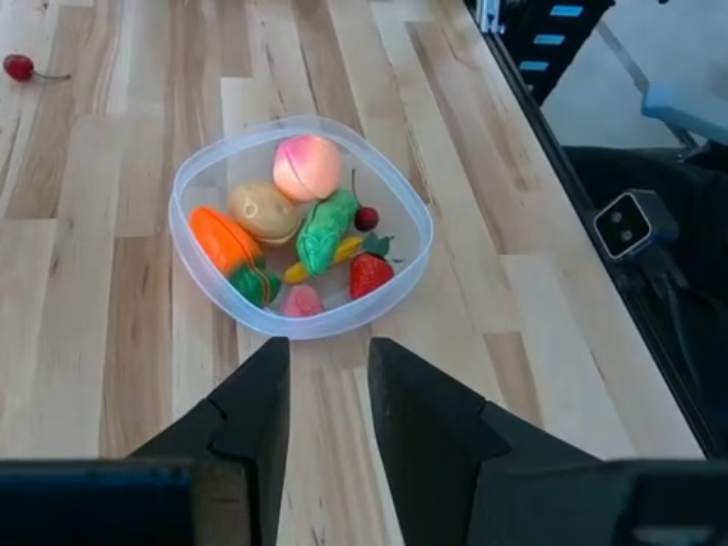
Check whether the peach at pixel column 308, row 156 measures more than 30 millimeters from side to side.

Yep.

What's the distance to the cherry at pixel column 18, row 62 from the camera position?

Approximately 448 millimeters.

